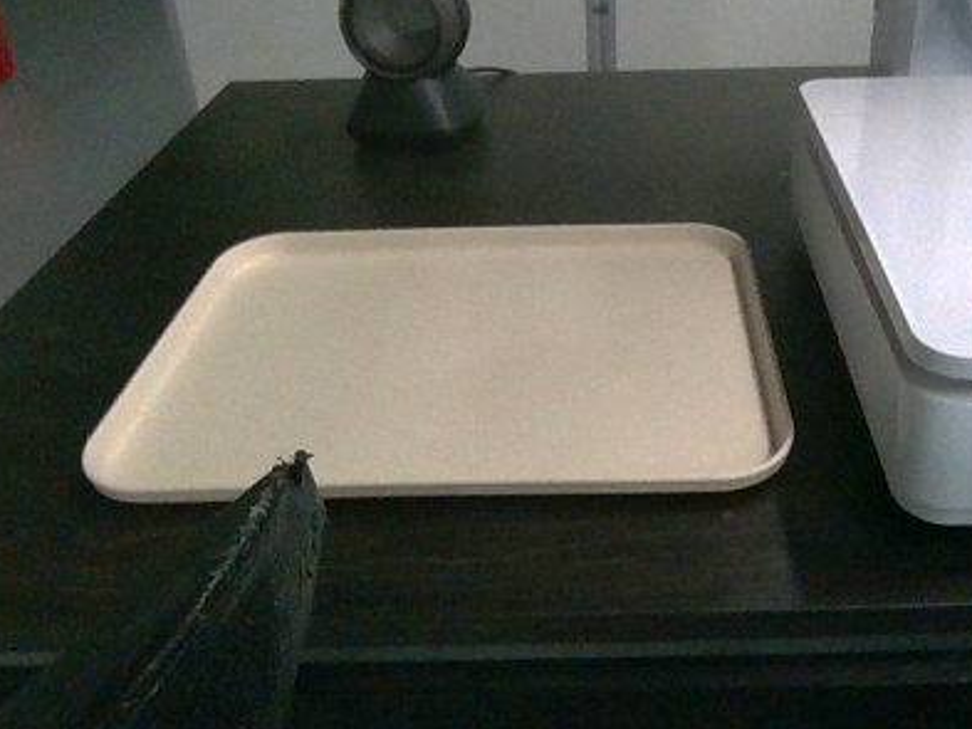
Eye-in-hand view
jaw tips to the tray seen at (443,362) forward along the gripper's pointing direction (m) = 0.325
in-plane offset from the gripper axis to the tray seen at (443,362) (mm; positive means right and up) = (-102, -215)
